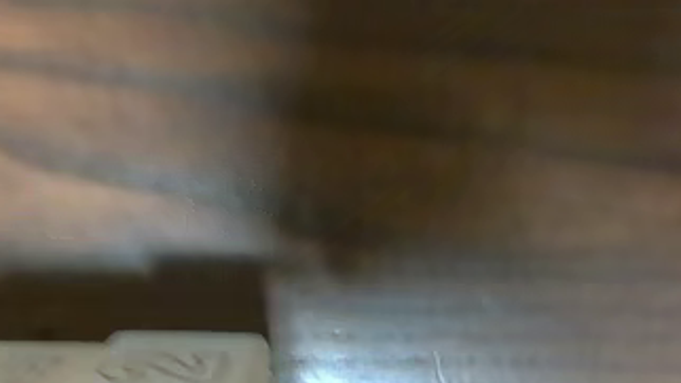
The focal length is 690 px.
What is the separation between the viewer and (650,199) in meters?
0.119

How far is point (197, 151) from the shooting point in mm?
120

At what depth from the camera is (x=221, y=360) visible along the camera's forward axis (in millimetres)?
112

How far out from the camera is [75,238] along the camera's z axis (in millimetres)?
123

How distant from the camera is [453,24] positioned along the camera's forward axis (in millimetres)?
116

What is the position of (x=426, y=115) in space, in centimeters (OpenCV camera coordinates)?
(1.4, -1.2, 11.8)

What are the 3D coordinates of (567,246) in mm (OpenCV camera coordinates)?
(38, 10, 121)

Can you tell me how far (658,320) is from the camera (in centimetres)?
12.2

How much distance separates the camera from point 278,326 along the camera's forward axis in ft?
0.407

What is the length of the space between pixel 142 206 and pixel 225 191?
0.016m

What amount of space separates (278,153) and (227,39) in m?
0.021

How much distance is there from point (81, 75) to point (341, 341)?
0.218ft

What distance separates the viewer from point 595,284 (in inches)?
4.78

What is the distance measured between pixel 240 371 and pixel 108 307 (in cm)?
3.3

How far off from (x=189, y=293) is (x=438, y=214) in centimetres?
4.7

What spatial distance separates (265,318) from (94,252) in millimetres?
34

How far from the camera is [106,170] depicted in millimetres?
121

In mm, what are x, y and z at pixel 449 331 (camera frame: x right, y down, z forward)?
(19, 25, 123)
